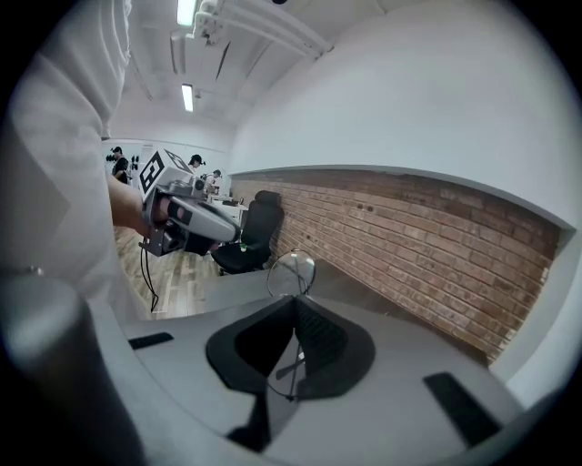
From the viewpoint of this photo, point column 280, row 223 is 162.7 centimetres away.
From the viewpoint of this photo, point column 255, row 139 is 212.2 centimetres away.
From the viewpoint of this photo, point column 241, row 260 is 136.3 centimetres away.
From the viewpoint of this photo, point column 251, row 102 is 259.6 centimetres away.
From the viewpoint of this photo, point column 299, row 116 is 115.6 centimetres away.
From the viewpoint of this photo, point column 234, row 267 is 124.8 centimetres away.
